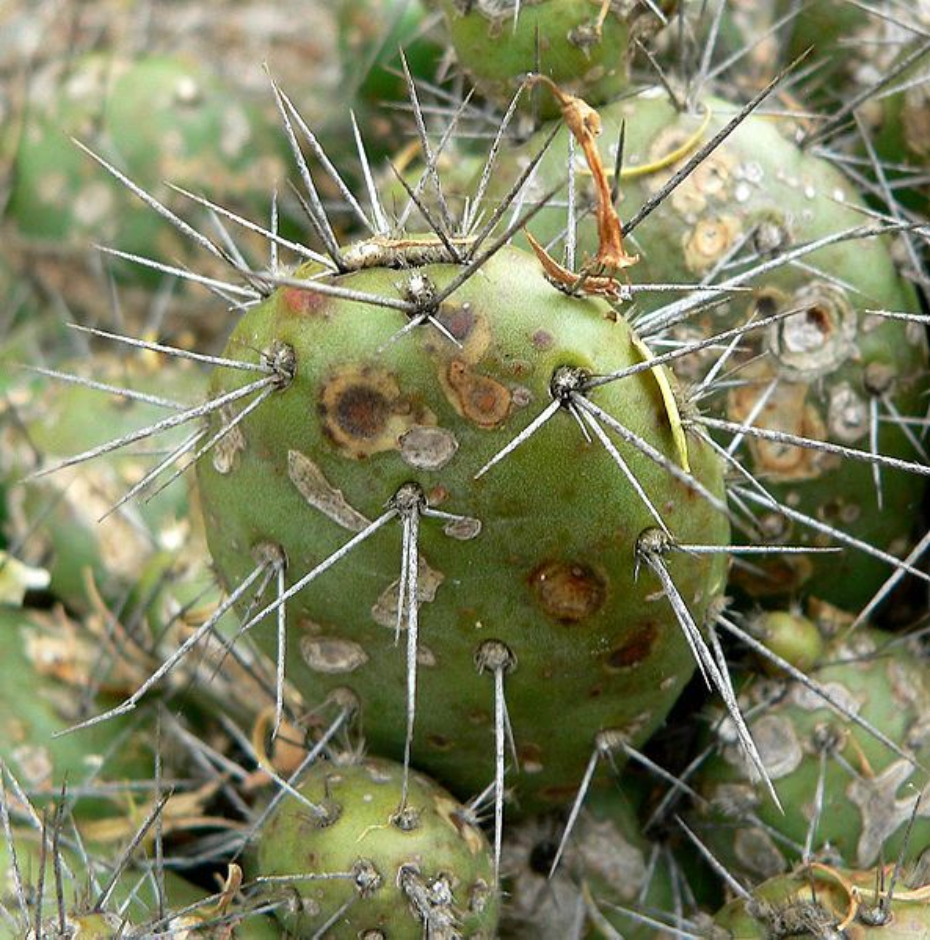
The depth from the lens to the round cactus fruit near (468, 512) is one hundred seventy-five millimetres.
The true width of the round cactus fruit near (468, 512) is forty-eight millimetres.
